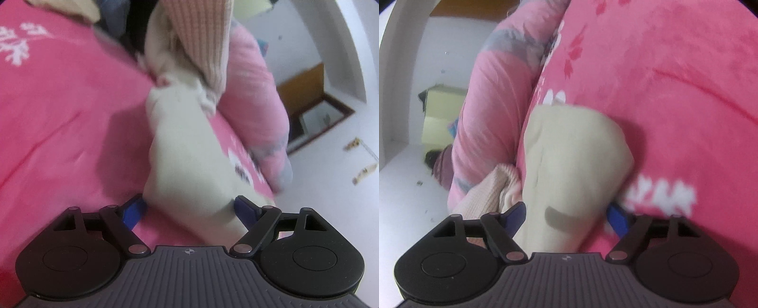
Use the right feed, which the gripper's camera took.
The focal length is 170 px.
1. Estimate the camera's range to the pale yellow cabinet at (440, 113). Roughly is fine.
169 centimeters
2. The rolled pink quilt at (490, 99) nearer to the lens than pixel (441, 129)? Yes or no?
Yes
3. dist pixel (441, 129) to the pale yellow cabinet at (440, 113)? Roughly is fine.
19 centimeters
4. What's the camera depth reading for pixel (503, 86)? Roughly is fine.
55 centimeters
